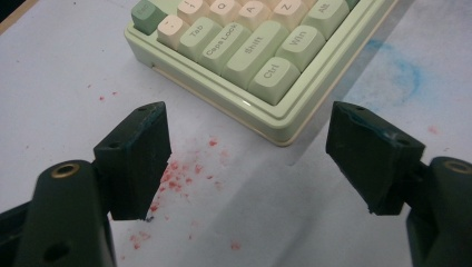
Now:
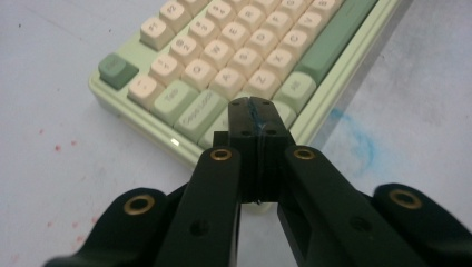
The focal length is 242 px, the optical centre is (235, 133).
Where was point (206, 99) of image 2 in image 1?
[230, 31]
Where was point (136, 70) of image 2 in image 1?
[165, 15]
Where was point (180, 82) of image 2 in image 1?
[205, 19]
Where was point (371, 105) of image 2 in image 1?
[418, 31]
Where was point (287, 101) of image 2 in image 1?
[315, 24]
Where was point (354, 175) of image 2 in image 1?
[394, 104]
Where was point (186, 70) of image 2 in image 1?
[211, 7]
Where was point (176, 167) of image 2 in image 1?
[203, 107]
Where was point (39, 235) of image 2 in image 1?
hidden
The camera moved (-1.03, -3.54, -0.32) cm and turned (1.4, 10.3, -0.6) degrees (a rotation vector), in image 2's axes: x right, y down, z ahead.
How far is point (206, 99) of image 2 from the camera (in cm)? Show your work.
In image 1: (230, 31)
Lens distortion: small
Corrected for the turn = (230, 31) rotated by (-1.4, -10.3, 0.6) degrees = (187, 36)
Parallax in y = 36 − 99 = -63 px
Pixels from centre = 36 − 133 = -97 px
Depth = (focal length × move down − pixels from centre × move ahead) ÷ parallax = (242 × (-3.54) − (-97) × (-0.32)) ÷ (-63) = (-856.68 − 31.04) ÷ (-63) = -887.72 ÷ (-63) = 14.1 cm
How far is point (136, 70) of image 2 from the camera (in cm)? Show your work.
In image 1: (165, 15)
Lens distortion: small
Corrected for the turn = (165, 15) rotated by (-1.4, -10.3, 0.6) degrees = (117, 13)
Parallax in y = 13 − 70 = -57 px
Pixels from centre = 13 − 133 = -120 px
Depth = (focal length × move down − pixels from centre × move ahead) ÷ parallax = (242 × (-3.54) − (-120) × (-0.32)) ÷ (-57) = (-856.68 − 38.4) ÷ (-57) = -895.08 ÷ (-57) = 15.7 cm
